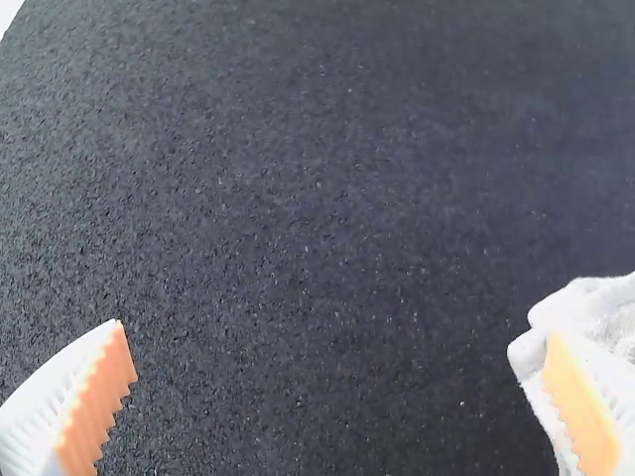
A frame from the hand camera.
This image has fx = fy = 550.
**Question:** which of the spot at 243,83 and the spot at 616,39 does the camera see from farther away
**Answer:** spot at 616,39

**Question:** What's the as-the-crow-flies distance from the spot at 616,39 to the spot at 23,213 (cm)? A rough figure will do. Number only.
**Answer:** 38

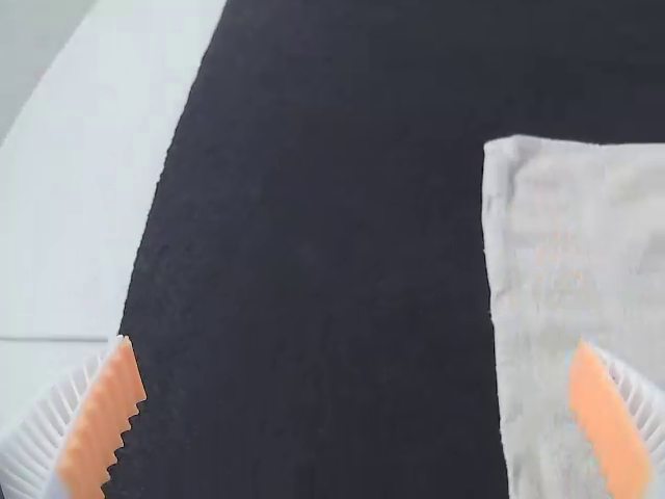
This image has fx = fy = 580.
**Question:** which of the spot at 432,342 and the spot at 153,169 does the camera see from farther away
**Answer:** spot at 153,169

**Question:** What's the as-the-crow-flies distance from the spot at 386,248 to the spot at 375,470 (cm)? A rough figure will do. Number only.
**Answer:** 14

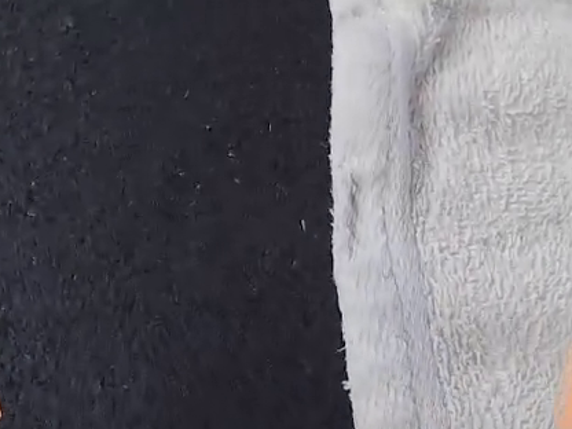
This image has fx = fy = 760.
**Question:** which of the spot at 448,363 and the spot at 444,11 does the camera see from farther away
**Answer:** spot at 444,11

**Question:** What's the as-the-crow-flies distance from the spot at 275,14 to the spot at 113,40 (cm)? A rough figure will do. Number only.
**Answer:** 4

